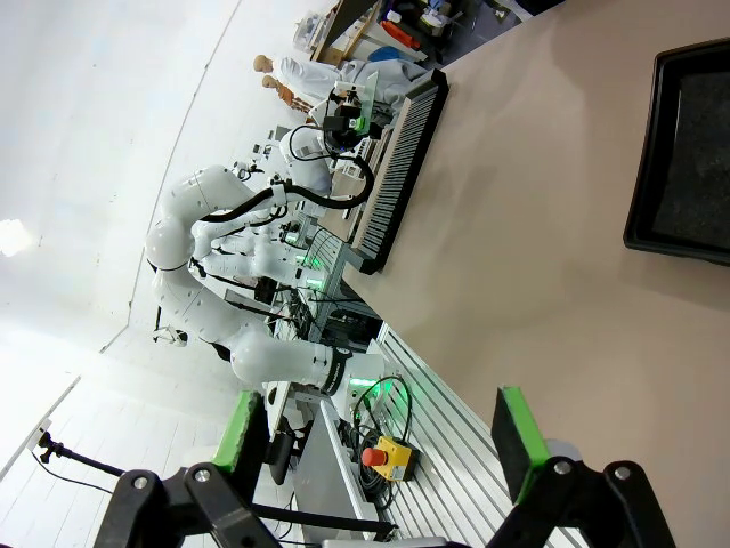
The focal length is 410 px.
The distance from the camera to point (580, 520) is 0.08 m.
The camera is separated from point (57, 91) by 3.75 m.
From point (346, 475) to point (57, 91) it is 5.62 m.
Seen from the camera, of point (408, 276) and point (46, 110) the further one is point (46, 110).
Between point (346, 475) and point (69, 75), the object deeper in the scene is point (69, 75).
From the viewpoint of this photo, point (123, 203) is 4.43 m away.
